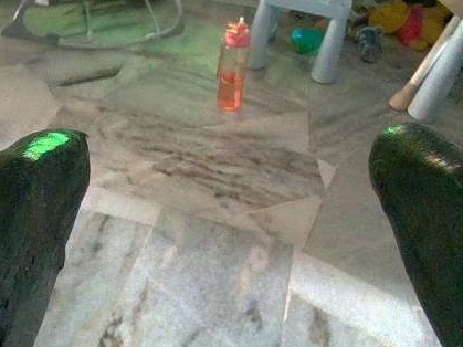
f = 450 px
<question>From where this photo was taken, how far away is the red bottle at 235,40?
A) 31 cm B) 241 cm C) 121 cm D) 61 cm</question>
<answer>C)</answer>
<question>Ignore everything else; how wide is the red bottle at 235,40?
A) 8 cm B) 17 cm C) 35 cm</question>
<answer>A)</answer>
